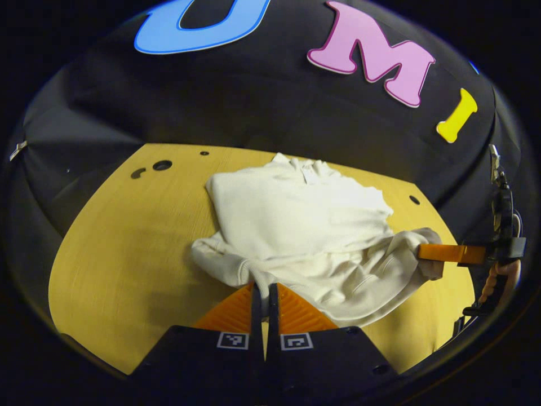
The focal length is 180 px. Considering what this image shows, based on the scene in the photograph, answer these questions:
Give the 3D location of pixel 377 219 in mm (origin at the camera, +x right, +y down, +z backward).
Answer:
(233, 38, -341)

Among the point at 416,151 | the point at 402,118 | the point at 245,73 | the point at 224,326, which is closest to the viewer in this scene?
the point at 224,326

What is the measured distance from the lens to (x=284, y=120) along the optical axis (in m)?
0.41

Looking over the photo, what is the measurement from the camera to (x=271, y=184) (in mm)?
353

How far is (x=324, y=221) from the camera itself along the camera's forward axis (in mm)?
319

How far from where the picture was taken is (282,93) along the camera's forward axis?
33.6 cm

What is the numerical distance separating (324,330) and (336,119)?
1.567ft

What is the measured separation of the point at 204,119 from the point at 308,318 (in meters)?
0.49

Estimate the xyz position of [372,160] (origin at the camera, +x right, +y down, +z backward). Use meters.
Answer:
(0.338, -0.160, -0.518)

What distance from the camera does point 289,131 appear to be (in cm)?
44.2

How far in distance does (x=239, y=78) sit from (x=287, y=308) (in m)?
0.44

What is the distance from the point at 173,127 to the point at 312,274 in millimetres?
514

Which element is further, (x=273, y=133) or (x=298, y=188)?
(x=273, y=133)

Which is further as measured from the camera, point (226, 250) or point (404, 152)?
point (404, 152)

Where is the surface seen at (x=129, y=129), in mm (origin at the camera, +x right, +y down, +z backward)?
(-421, -253, -374)

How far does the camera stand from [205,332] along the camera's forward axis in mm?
61

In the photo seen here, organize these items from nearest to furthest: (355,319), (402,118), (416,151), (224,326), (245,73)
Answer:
(224,326) → (355,319) → (245,73) → (402,118) → (416,151)

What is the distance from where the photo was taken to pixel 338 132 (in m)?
0.43

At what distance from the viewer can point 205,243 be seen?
0.25m

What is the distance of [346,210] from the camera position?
35.9cm

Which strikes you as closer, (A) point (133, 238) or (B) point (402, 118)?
(A) point (133, 238)

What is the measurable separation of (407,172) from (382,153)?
19.7cm

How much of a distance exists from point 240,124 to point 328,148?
26.0 centimetres
